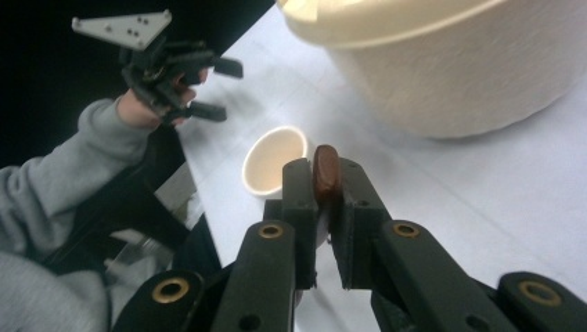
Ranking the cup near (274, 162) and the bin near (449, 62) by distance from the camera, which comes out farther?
the cup
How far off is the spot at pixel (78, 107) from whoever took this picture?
107.7 centimeters
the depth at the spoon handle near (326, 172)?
9.1 centimeters
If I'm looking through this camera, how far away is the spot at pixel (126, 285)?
43.6 centimeters
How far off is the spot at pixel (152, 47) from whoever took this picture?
34.1 centimeters
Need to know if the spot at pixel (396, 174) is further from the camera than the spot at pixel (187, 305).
yes
